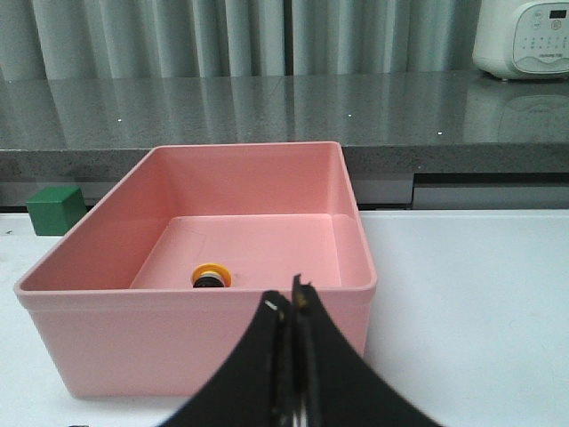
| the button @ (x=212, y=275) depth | 41 cm |
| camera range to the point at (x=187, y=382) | 32 cm |
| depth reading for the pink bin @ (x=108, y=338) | 30 cm |
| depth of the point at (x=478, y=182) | 59 cm |
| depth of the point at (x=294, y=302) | 10 cm |
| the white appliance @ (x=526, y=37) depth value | 85 cm |
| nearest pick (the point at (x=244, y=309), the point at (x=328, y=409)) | The point at (x=328, y=409) |
